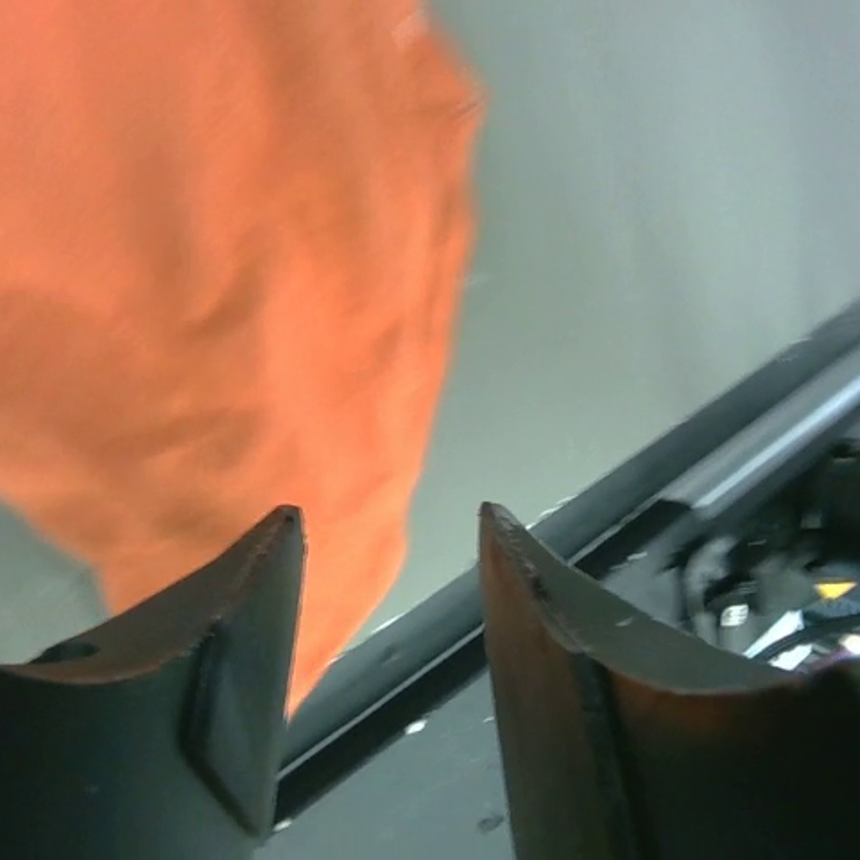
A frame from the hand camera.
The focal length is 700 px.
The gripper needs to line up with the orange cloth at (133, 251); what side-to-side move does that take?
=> Just about 62mm to the left.
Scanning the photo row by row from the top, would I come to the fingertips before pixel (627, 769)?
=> Yes.
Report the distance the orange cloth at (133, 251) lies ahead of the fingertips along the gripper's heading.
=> Something like 60mm.
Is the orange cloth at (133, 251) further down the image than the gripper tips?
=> No.
